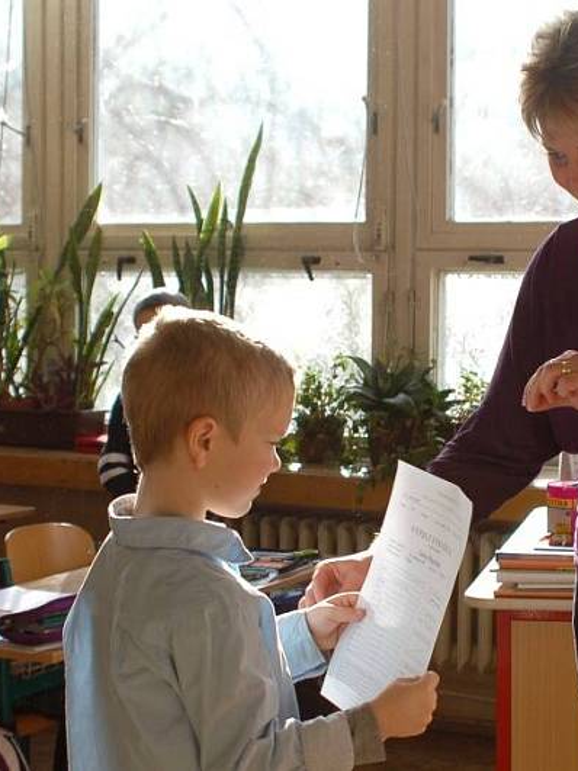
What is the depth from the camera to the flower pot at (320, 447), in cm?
486.7
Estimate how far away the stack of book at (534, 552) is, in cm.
286.5
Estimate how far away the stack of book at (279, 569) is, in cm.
382.0
